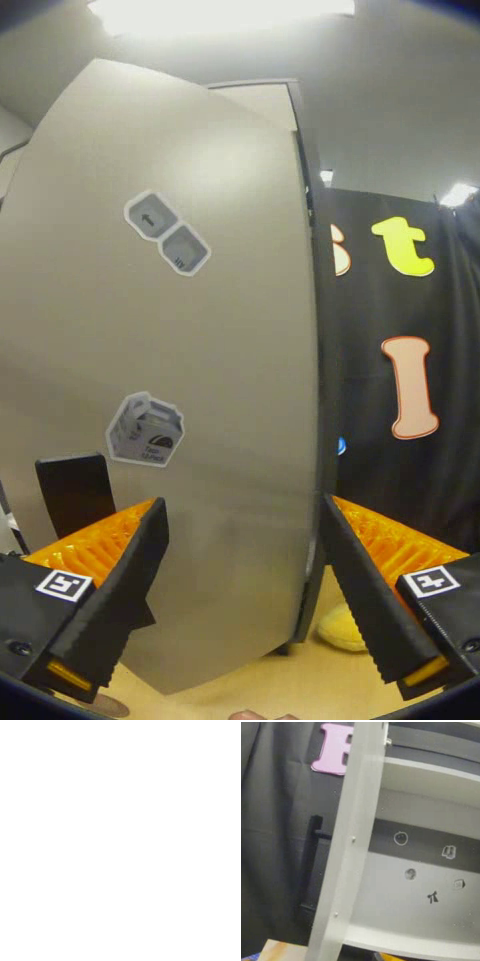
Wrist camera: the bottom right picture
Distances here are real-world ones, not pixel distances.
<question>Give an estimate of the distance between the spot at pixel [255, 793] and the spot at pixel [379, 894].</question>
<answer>roughly 75.7 cm</answer>
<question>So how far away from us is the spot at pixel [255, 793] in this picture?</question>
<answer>Approximately 98.4 cm.</answer>
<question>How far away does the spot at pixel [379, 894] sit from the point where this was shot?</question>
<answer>Its depth is about 75.3 cm.</answer>
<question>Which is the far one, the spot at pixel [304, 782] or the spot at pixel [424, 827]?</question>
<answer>The spot at pixel [304, 782] is the more distant one.</answer>
